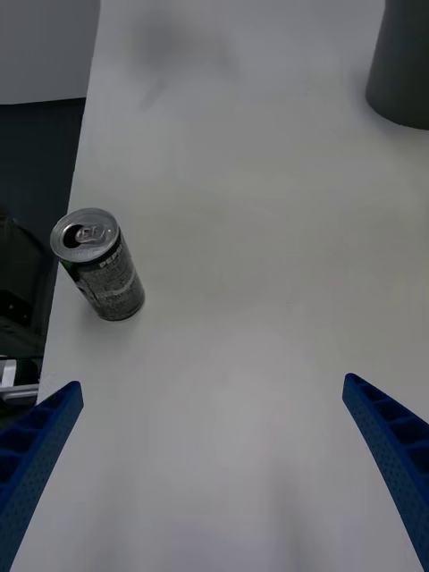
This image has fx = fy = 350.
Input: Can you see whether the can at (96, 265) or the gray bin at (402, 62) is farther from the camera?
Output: the gray bin
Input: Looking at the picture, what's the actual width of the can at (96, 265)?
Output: 49mm
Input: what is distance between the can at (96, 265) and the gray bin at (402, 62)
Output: 458mm
